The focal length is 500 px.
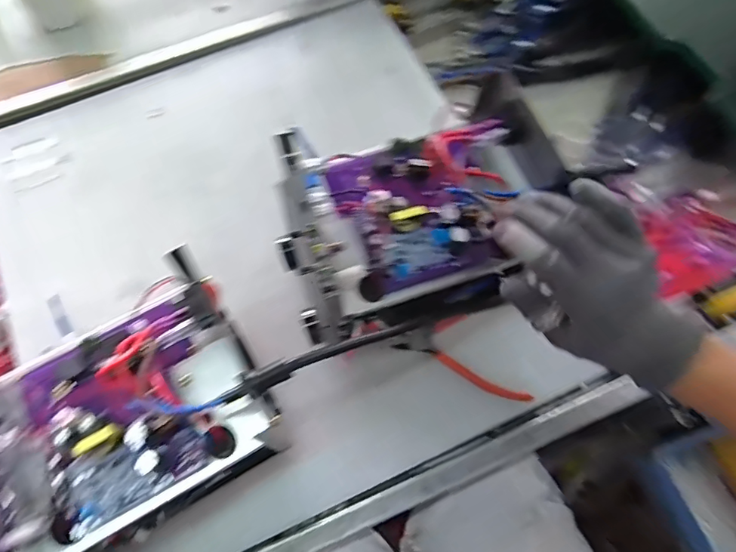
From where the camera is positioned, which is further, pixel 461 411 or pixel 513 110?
pixel 461 411

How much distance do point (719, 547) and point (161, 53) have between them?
91.7 cm

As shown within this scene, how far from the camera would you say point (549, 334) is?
0.387 m

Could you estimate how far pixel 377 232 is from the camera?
412 millimetres

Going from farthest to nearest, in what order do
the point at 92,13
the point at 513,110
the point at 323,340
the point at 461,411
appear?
the point at 92,13 → the point at 461,411 → the point at 323,340 → the point at 513,110

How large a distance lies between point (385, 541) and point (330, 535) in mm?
187

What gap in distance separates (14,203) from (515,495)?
2.166 ft

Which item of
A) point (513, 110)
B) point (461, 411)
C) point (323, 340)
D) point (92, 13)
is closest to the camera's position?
point (513, 110)

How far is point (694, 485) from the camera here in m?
0.581

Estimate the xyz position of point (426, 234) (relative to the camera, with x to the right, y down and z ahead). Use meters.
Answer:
(0.047, -0.035, 0.426)

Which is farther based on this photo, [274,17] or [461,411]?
[274,17]

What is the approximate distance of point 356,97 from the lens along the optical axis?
0.699 meters

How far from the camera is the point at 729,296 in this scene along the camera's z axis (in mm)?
593

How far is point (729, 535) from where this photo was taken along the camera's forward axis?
566 millimetres

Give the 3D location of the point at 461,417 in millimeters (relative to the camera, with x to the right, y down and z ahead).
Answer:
(94, 145, 526)

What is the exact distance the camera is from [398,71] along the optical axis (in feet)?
2.222

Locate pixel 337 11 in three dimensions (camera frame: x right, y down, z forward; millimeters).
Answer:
(-45, -374, 703)

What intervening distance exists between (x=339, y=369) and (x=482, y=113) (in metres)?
0.286

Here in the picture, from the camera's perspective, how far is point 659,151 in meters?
0.720

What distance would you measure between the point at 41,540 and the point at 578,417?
1.558 feet

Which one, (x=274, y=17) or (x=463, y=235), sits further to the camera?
(x=274, y=17)

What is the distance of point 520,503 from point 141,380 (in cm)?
42.8

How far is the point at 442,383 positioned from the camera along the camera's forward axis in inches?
20.71
